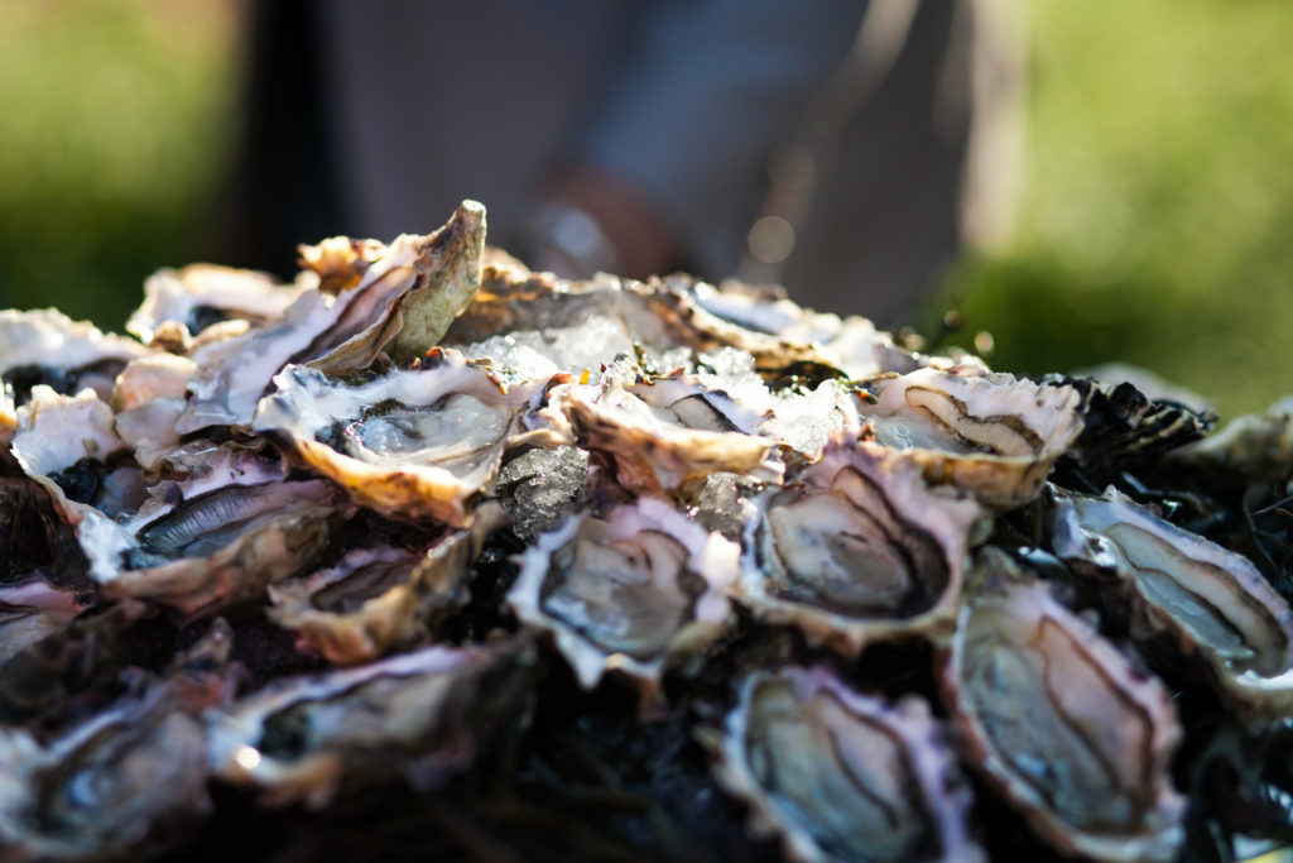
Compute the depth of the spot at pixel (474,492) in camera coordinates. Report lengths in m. Around 0.485 m.
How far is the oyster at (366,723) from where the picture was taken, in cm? It's roughly 44.7 cm from the lens.
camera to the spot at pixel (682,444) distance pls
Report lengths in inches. It's about 19.0 in away.
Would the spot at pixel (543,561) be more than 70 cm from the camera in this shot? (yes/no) no
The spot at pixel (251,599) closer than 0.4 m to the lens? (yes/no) no
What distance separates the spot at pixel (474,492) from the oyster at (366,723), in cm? I'd say 7.4 cm.
